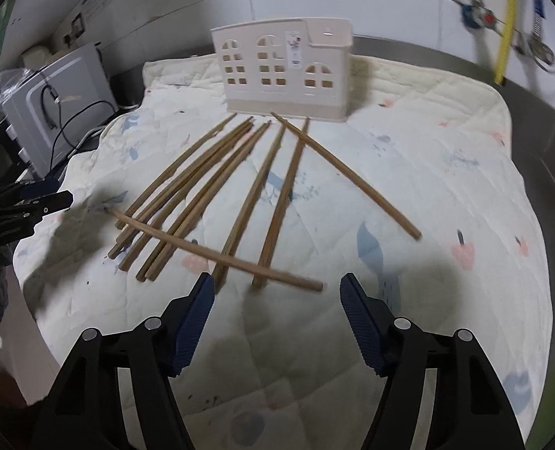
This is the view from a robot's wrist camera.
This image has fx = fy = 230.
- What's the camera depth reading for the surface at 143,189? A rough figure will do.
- Depth: 240 millimetres.
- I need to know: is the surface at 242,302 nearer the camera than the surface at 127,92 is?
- Yes
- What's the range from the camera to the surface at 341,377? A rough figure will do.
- I'd say 109 millimetres.
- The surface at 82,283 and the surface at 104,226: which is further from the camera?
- The surface at 104,226 is the farther one.
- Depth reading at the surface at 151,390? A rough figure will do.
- 44 millimetres.
